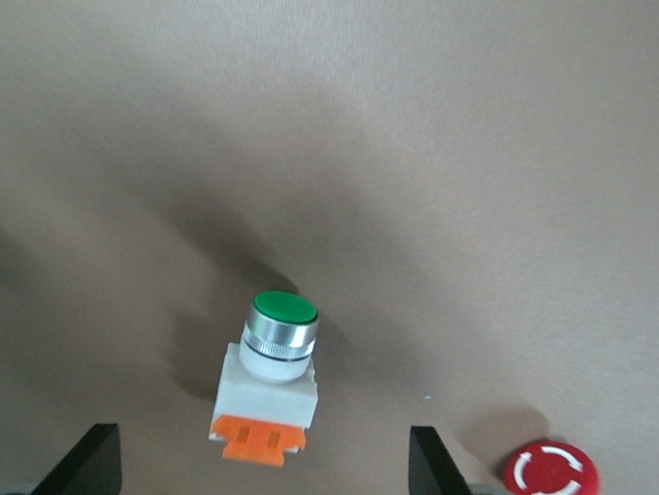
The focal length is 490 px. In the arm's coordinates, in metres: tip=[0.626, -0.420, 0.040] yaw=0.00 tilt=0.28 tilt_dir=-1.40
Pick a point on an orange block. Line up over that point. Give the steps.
Orange block: pixel (257, 439)
Where the gripper would land: (267, 397)
Gap right in the image ≈ -0.004 m
Gap up in the image ≈ -0.018 m
Image right, in the arm's axes = (cos(yaw), sin(yaw)) = (cos(0.00), sin(0.00)) = (1.000, 0.000)
Image up, in the arm's axes = (-sin(yaw), cos(yaw)) = (0.000, 1.000)
Move = gap right × image right + gap up × image up = -0.004 × (1.000, 0.000) + (-0.018) × (0.000, 1.000) = (-0.004, -0.018) m
Goal = tip + move = (0.626, -0.420) + (-0.004, -0.018) = (0.622, -0.438) m
Length of the move = √((-0.004)² + (-0.018)²) = 0.018 m
Lined up to begin with (within 0.02 m)? 0.018 < 0.02, so yes
